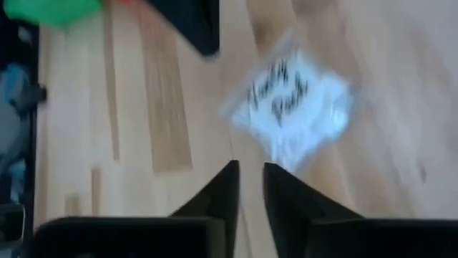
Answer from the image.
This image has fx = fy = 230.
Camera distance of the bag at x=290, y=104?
approximately 19.3 cm
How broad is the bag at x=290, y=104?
approximately 9.6 cm
